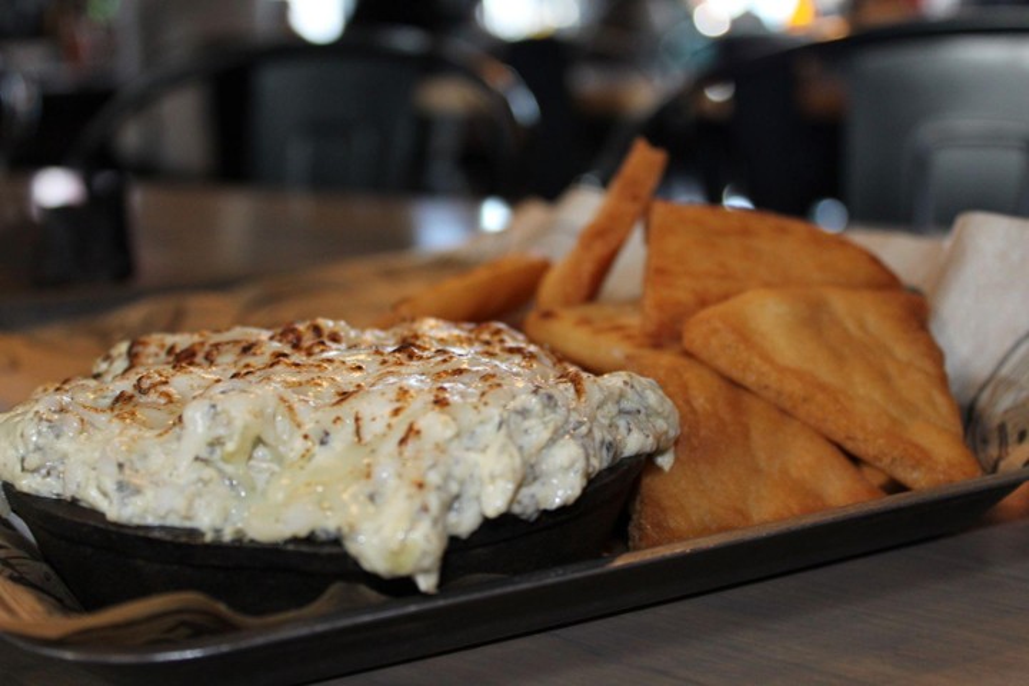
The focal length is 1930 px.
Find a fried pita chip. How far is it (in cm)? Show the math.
Position in the image: (845, 373)
Edges: (716, 305), (979, 468)
Size in the image = √((979 - 716)² + (468 - 305)²) = 309 px
Real size ≈ 9.4 cm
Distance from the camera = focal length · real size / size in the image = 1930 · 9.4 / 309 = 58.7 cm
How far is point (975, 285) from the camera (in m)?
0.661
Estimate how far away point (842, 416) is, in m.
0.573
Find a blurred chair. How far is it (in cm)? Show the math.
Position in the image: (330, 115)
Edges: (90, 123), (536, 115)
Size in the image = √((536 - 90)² + (123 - 115)²) = 446 px
Real size ≈ 35.7 cm
Distance from the camera = focal length · real size / size in the image = 1930 · 35.7 / 446 = 154.5 cm
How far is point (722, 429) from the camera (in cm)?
56.4
